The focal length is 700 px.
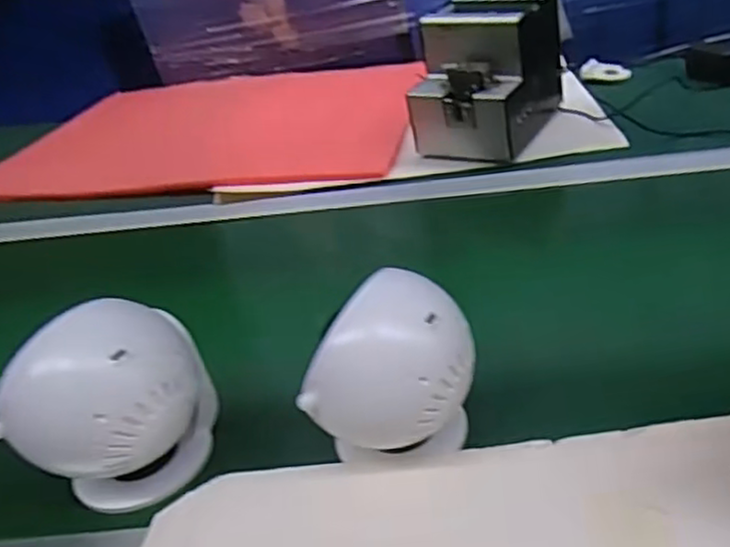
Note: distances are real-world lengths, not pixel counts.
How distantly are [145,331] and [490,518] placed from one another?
0.23 metres

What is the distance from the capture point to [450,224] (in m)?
1.26

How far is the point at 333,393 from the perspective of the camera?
397 millimetres

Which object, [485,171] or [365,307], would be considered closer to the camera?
[365,307]

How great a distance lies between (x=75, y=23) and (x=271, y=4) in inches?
59.09

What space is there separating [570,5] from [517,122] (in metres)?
0.41

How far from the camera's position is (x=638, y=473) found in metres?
0.39

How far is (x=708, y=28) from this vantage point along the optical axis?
1.08 metres

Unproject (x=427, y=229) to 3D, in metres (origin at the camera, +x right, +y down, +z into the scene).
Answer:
(0.120, -0.080, 1.282)

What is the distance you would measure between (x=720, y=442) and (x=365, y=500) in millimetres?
221

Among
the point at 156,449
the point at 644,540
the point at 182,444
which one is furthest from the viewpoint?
the point at 182,444

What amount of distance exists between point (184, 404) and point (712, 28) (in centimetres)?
104.1

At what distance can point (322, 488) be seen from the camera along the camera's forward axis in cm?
44.0

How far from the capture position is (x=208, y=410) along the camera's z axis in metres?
0.51

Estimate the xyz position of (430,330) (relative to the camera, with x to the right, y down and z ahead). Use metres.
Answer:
(0.038, 0.032, 0.393)

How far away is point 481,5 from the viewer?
85.5 centimetres

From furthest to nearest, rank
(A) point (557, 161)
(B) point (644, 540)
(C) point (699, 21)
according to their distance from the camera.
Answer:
1. (C) point (699, 21)
2. (A) point (557, 161)
3. (B) point (644, 540)

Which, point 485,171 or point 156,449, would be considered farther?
point 485,171

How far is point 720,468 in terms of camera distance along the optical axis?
0.38m

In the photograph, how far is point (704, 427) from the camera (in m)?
0.41

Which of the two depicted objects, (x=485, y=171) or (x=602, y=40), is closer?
(x=485, y=171)

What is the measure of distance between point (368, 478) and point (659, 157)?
55.1 centimetres

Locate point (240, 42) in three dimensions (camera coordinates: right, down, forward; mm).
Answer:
(-187, -365, 1187)
